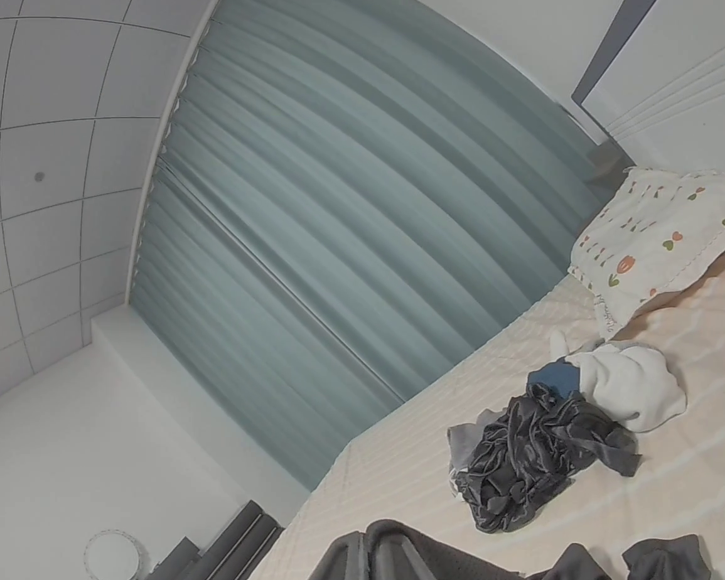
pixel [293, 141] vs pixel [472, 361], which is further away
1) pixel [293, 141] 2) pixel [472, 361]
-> 1
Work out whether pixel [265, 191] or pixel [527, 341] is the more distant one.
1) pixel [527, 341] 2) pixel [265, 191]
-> 2
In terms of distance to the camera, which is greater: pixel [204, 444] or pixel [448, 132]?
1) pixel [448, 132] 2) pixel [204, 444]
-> 2
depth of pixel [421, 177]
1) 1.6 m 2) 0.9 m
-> 1
